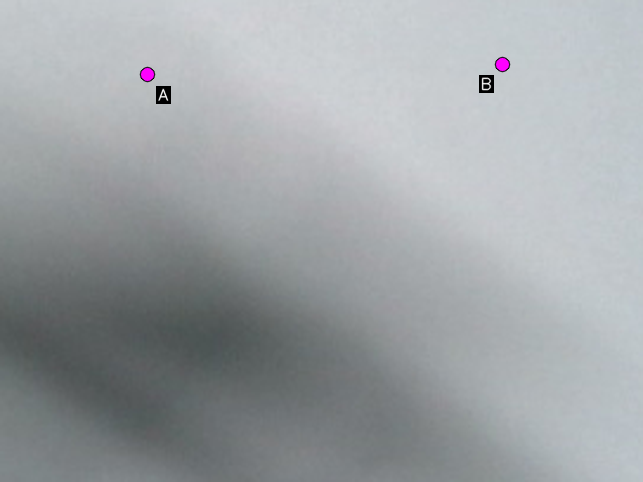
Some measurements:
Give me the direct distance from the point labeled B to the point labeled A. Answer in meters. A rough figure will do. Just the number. 0.06
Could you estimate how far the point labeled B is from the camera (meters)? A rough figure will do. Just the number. 0.17
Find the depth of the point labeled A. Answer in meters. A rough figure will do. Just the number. 0.16
